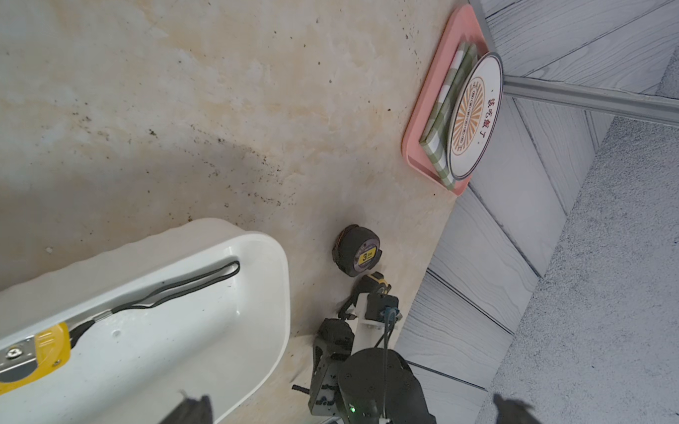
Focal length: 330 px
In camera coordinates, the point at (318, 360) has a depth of 16 in.
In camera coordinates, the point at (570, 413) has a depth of 24 in.
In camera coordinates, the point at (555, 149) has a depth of 27 in.
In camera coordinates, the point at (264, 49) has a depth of 11 in.
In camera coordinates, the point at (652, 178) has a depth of 24 in.
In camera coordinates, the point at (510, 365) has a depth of 27 in.
